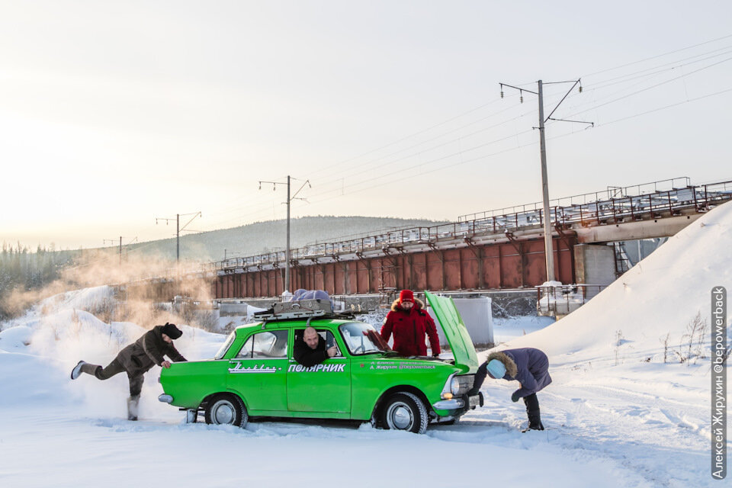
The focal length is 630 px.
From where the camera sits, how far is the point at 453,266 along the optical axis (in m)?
35.6

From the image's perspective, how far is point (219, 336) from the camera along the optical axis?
28.2 m

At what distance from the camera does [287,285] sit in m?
43.8

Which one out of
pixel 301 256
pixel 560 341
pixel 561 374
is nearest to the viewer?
pixel 561 374

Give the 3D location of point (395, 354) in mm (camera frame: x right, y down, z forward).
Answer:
(441, 1667, 9477)

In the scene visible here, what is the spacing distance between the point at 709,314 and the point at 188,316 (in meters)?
35.7

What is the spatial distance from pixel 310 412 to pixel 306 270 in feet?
132

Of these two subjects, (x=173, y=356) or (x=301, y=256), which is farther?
(x=301, y=256)

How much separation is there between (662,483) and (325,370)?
460 cm

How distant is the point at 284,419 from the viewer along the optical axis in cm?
988

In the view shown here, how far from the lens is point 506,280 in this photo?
3228cm

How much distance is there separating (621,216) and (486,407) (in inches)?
762

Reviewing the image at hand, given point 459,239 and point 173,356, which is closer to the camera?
point 173,356

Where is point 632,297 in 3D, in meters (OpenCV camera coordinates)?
(7.87, 1.59, 18.62)

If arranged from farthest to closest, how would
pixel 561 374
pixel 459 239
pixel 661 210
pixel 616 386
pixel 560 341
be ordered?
pixel 459 239 → pixel 661 210 → pixel 560 341 → pixel 561 374 → pixel 616 386

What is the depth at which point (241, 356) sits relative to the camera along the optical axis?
32.1ft

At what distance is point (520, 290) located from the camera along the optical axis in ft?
106

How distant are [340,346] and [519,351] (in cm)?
253

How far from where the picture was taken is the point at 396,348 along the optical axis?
34.2ft

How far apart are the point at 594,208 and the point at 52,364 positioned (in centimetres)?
2469

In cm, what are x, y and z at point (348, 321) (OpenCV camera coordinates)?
(-26, 118, 959)

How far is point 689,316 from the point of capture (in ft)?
52.5

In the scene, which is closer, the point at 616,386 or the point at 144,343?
the point at 144,343
